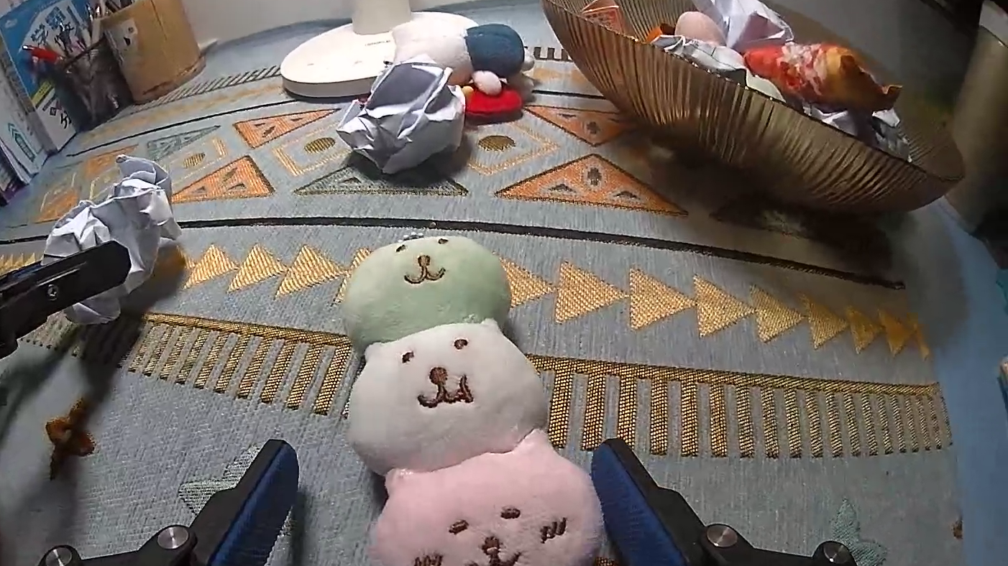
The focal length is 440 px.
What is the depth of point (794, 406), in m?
0.116
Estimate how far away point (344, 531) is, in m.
0.116
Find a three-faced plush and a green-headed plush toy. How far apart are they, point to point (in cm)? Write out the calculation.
Three-faced plush: at (489, 536), depth ≈ 8.6 cm
Green-headed plush toy: at (420, 283), depth ≈ 12.3 cm
Offset across the image ≈ 5.9 cm
Depth offset = 12.3 - 8.6 = 3.7 cm
Total distance = sqrt(offset across the image^2 + depth offset^2) = sqrt(5.9^2 + 3.7^2) = 7.0 cm
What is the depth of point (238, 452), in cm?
13.3
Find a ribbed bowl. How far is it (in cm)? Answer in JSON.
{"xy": [640, 72], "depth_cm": 13.5}
